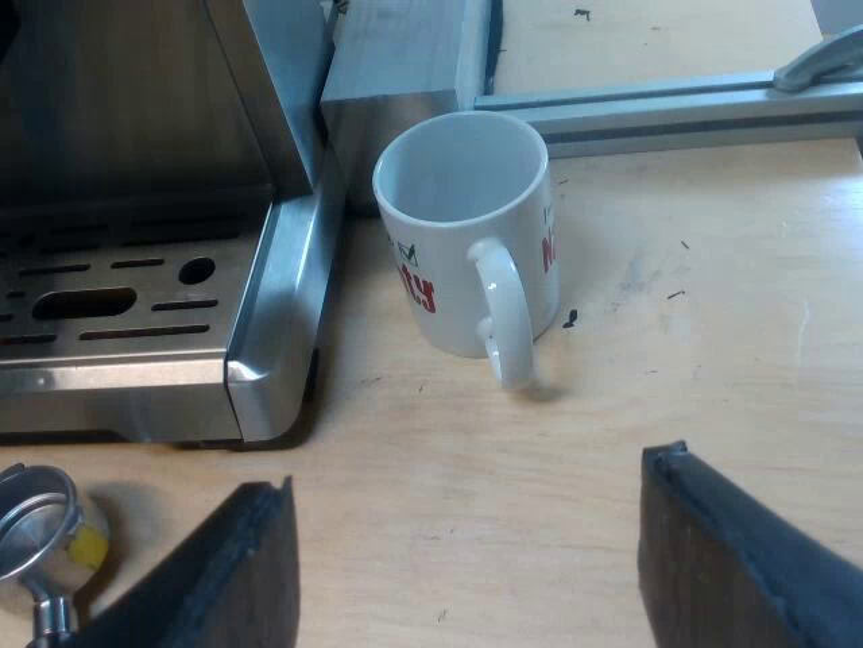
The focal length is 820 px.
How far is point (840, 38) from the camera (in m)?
0.466
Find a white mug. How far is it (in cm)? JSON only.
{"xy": [465, 236], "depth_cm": 35.7}
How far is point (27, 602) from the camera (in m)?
0.356
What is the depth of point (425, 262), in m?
0.377
